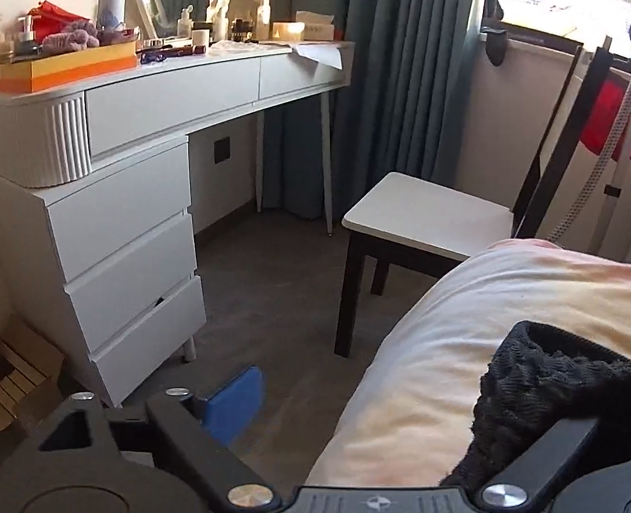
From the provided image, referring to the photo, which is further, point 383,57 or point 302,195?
point 302,195

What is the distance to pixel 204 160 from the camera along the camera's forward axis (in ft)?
5.201

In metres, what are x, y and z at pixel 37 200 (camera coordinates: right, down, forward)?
(-0.491, -0.099, 0.649)

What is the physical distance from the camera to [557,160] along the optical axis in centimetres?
74.2

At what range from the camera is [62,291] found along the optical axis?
74.3cm

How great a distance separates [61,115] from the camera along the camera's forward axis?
0.617m

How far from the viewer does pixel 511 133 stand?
1481 mm

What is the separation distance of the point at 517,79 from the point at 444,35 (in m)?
0.314

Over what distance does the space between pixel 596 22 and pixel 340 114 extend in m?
1.100

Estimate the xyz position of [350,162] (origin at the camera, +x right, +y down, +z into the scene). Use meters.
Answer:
(0.139, -0.386, 1.766)

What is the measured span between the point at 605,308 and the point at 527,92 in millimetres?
1320

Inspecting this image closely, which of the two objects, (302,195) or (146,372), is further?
(302,195)

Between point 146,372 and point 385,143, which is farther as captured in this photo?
point 385,143

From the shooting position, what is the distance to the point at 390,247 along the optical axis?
1026mm

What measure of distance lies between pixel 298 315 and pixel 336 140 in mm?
751

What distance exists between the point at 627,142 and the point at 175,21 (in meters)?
1.385

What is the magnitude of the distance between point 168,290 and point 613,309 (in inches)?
36.33

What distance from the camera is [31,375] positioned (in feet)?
2.745

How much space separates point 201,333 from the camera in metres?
1.316

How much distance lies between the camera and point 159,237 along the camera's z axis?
3.075 feet

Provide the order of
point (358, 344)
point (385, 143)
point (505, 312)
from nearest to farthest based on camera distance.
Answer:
point (505, 312) < point (358, 344) < point (385, 143)

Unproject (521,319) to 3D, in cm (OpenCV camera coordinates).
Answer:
(18.5, 5.7, 36.2)

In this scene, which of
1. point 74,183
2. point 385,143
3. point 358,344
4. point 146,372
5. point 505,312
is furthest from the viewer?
point 385,143
